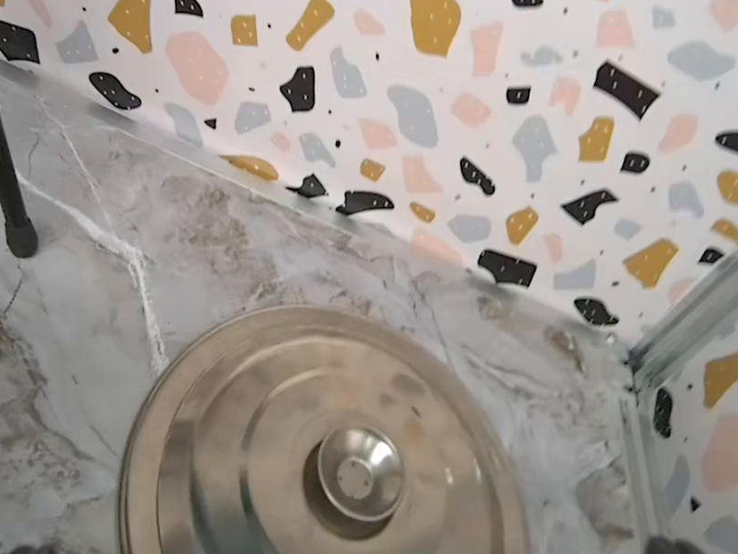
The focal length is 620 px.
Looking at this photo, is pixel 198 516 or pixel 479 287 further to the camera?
pixel 479 287

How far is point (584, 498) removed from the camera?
1.546 feet

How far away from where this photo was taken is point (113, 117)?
53.5 centimetres

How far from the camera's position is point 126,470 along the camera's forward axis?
0.357 metres

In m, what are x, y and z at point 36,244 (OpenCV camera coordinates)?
(-0.226, -0.022, 0.414)

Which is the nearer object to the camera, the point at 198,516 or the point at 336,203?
the point at 198,516

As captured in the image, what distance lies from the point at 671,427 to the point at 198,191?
47.1 cm

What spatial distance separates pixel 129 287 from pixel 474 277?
0.321 metres

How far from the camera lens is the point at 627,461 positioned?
1.680 ft

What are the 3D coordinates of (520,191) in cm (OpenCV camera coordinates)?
(13.4, -7.2, 54.4)

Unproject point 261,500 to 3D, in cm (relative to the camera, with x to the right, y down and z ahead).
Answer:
(-6.2, 11.8, 36.4)

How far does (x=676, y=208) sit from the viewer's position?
529 mm

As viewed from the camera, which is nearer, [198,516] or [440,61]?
[198,516]

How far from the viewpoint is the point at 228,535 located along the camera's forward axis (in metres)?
0.352

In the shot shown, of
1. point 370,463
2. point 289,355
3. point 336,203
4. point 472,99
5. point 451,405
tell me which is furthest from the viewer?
point 336,203

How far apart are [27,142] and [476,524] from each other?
42.1 cm

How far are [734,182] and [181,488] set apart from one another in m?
0.469

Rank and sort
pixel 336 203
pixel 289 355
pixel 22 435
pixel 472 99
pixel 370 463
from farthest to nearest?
pixel 336 203 > pixel 472 99 > pixel 289 355 > pixel 370 463 > pixel 22 435

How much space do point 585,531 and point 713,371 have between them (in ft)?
0.676

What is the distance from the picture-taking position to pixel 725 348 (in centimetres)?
55.7

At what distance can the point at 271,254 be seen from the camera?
499mm

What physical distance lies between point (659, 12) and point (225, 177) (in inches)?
14.33

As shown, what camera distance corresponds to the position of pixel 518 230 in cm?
57.0
